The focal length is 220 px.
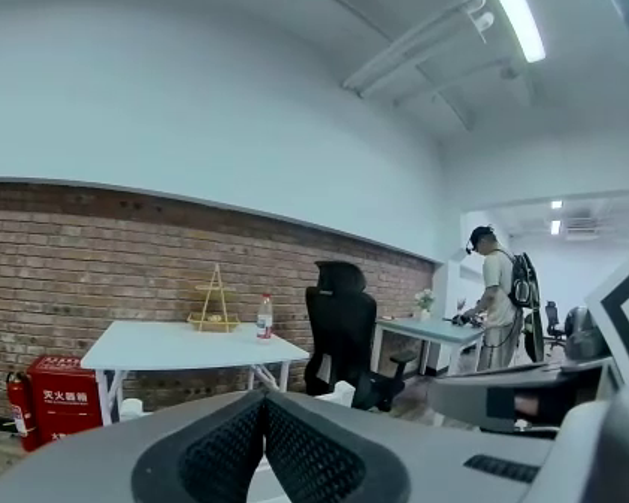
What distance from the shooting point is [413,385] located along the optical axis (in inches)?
88.62

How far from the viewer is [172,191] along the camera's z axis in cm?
96.4

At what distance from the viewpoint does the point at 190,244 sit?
110.8 centimetres

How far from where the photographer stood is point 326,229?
1.598m

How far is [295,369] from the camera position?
1501 mm

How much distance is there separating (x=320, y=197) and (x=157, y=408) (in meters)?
1.662

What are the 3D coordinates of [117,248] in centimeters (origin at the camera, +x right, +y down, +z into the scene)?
(-97.0, -4.4, 86.9)

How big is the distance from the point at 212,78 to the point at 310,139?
73.2 centimetres

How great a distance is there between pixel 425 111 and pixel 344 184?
1738 millimetres

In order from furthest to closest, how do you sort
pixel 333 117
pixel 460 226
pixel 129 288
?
1. pixel 460 226
2. pixel 333 117
3. pixel 129 288

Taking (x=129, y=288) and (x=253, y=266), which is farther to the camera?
(x=253, y=266)

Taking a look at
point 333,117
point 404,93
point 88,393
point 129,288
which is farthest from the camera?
point 404,93

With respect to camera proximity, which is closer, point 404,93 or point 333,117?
point 333,117

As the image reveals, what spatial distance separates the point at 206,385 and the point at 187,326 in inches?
17.37

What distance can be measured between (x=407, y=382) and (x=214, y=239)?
8.250 ft

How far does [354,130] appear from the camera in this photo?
6.008 feet

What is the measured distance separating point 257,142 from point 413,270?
2.001 metres

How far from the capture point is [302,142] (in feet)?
4.856

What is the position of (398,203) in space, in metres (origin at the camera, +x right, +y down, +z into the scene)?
(0.769, -0.441, 2.106)

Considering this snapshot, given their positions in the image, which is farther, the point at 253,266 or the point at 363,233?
the point at 363,233

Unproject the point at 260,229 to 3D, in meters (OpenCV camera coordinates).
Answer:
(-0.327, -0.143, 1.378)

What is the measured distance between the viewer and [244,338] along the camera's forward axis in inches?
36.88

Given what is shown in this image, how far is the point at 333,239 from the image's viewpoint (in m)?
1.747
